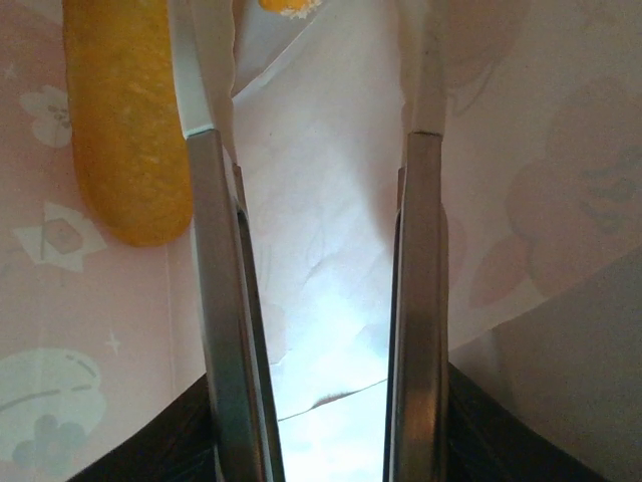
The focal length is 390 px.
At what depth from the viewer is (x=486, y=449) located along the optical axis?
66mm

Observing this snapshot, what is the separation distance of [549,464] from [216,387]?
0.058 metres

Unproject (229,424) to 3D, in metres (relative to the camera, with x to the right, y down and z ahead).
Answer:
(-0.018, 0.035, 0.076)

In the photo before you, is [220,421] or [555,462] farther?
[220,421]

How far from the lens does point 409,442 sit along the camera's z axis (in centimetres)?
7.5

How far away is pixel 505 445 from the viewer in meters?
0.062

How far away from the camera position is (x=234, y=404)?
0.252 ft

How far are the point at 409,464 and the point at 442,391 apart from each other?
0.015 meters

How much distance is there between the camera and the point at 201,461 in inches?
3.00

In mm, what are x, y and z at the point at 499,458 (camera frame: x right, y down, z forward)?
(29, 34, 62)

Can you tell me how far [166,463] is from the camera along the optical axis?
6.3 cm

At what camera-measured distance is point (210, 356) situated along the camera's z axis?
0.263ft

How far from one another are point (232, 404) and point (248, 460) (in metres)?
0.011

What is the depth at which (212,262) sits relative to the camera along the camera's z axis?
0.086m

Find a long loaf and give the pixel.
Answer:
[125, 132]
